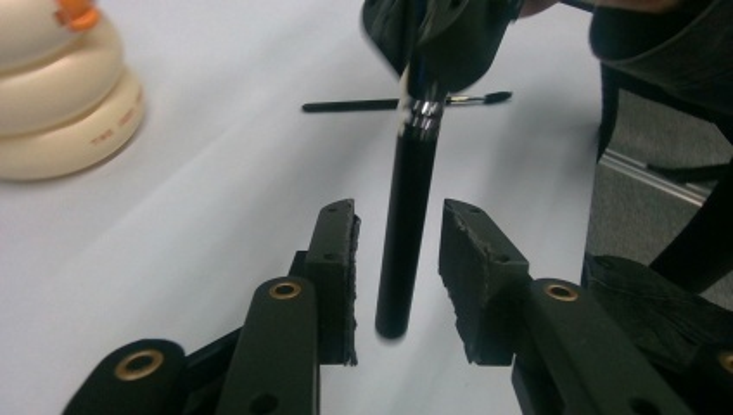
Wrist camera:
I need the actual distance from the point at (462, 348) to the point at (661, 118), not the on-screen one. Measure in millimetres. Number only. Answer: 1388
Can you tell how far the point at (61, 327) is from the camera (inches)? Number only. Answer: 6.6
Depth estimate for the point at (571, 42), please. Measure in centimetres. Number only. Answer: 36.8
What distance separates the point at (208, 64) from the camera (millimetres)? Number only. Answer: 284
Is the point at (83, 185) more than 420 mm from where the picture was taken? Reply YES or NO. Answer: NO
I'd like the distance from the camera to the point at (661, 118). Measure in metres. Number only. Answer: 1.187
